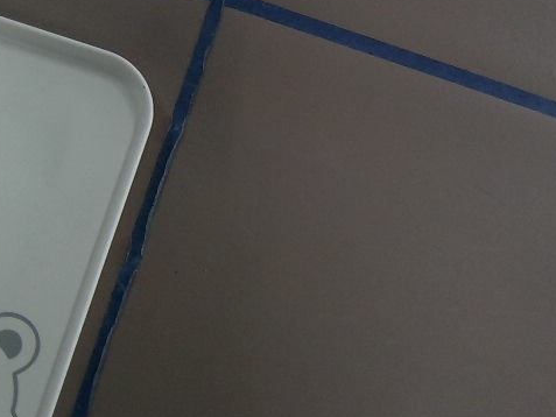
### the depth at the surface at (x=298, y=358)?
approximately 32.5 centimeters

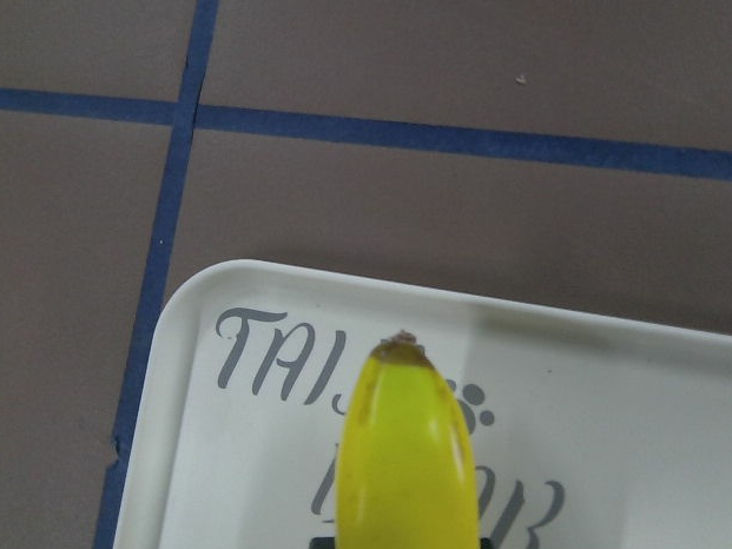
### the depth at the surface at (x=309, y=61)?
approximately 21.1 centimeters

